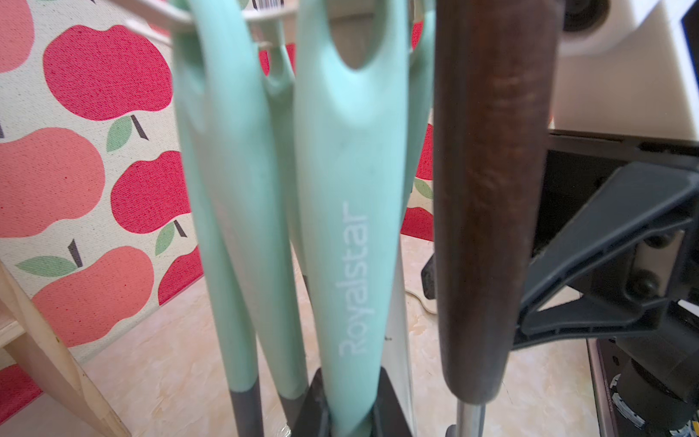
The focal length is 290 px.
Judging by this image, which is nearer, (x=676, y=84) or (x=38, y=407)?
(x=676, y=84)

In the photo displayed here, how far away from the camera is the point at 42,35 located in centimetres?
40.1

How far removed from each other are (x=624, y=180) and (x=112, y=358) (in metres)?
0.659

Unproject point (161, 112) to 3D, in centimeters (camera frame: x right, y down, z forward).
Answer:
(-35.5, -18.8, 54.3)

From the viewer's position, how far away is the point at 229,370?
0.087m

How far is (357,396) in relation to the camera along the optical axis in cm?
7.1

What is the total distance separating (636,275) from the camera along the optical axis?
0.357ft

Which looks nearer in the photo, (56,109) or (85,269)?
(56,109)

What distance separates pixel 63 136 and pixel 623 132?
0.631m

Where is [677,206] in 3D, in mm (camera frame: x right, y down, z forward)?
(107, -4, 94)

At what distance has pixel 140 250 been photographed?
543 millimetres

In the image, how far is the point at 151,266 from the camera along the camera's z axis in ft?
1.852

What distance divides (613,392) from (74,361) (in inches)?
24.87

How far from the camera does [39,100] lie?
0.407 m

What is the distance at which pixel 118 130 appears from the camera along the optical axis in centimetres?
49.1

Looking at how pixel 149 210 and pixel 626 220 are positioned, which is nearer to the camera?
pixel 626 220

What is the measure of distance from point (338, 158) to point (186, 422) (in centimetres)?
47.7
